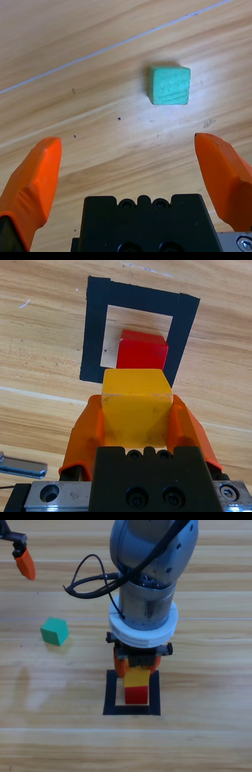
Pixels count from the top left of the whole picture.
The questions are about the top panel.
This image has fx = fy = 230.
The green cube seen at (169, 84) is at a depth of 25.4 centimeters.
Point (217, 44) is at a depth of 28.1 centimeters.
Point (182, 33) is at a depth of 27.6 centimeters.
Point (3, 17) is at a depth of 26.2 centimeters.
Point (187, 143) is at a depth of 32.2 centimeters.
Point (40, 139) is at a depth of 31.3 centimeters.
